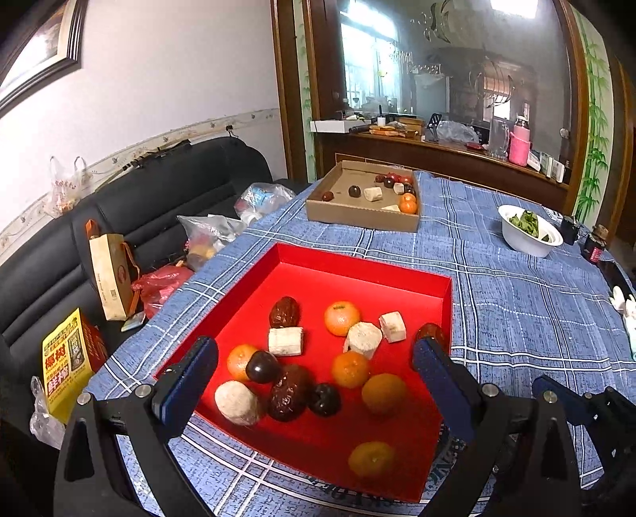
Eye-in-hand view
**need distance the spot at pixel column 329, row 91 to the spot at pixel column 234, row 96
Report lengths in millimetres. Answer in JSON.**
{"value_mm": 587}

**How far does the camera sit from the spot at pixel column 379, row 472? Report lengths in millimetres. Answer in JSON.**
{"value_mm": 115}

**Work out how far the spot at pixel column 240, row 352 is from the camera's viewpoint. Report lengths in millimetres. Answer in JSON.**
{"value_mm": 200}

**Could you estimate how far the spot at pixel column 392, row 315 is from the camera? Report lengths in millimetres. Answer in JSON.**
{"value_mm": 223}

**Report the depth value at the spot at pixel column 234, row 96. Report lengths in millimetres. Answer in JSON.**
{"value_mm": 1159}

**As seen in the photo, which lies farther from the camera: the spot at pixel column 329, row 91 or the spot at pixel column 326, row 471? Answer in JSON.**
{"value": "spot at pixel column 329, row 91"}

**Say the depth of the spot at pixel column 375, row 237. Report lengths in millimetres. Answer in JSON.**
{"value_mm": 390}

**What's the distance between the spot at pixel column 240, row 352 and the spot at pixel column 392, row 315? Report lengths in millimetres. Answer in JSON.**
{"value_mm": 144}

